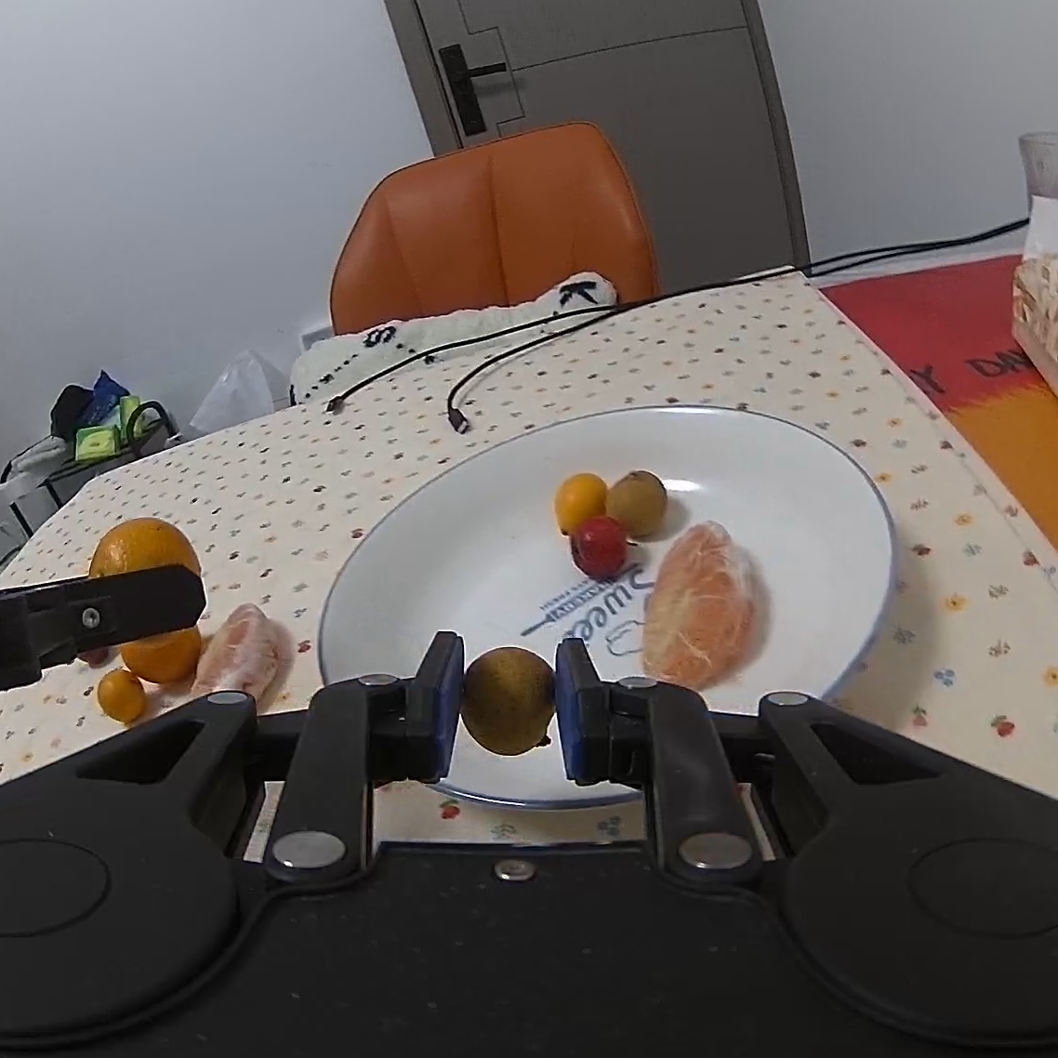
**Question:** Which arrow key, left or right, moves a cursor on this image from the red berry toward the tiny orange fruit at [122, 694]?
**Answer:** left

**Question:** Suppose a laser rangefinder on the camera measures both. Which reflection returns later, the red berry or the small brown-green fruit at [509, 700]?
**Answer:** the red berry

**Question:** Suppose the white plate at [819, 504] gets flicked horizontally so it leaves the picture as soon as possible. Does it go left or right?
**Answer:** right

